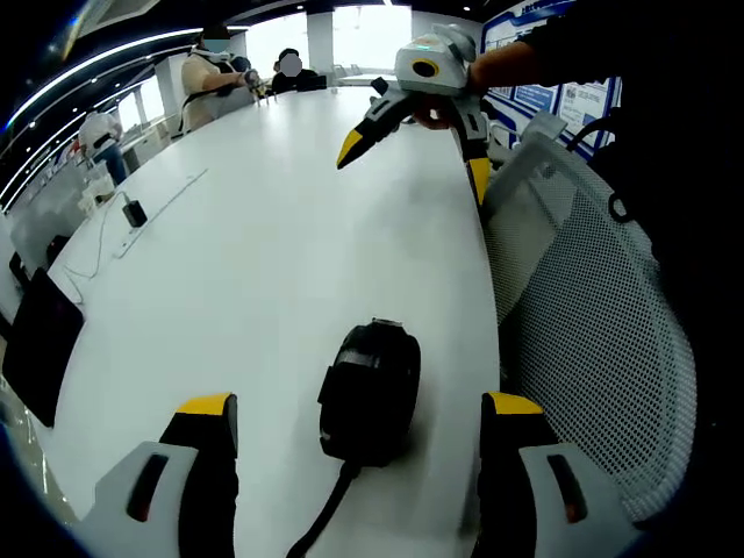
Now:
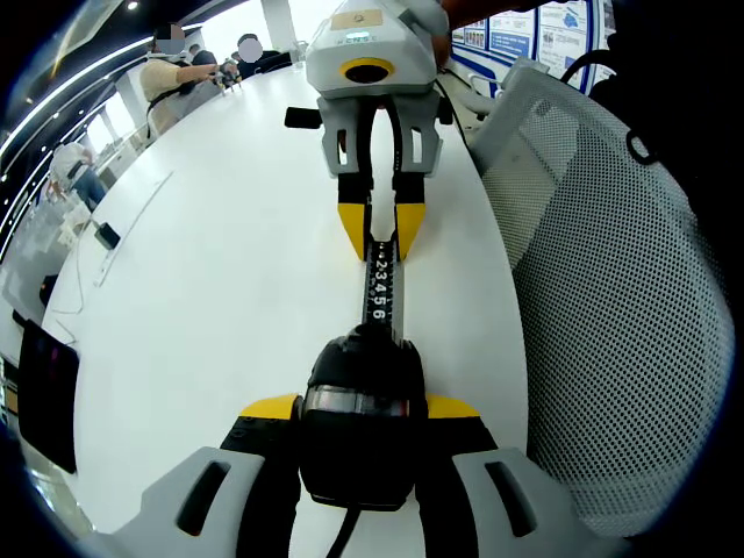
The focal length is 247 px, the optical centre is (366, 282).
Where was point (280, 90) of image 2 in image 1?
[314, 111]
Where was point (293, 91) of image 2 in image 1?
[326, 114]
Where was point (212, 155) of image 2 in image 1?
[245, 162]
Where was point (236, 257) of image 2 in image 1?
[263, 263]
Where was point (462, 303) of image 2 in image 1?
[458, 334]
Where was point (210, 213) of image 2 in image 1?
[241, 218]
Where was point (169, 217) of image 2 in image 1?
[197, 212]
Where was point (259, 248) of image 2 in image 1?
[287, 259]
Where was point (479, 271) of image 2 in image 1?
[476, 309]
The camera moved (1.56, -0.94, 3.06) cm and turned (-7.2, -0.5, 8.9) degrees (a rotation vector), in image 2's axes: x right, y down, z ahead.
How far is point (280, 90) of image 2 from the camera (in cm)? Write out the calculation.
Same point in image 1: (314, 111)
Lens distortion: too large to triangulate
Depth by eye ≈ 63.3 cm
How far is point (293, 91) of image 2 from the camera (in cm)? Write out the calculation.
Same point in image 1: (326, 114)
Lens distortion: too large to triangulate
Depth by eye ≈ 58.6 cm
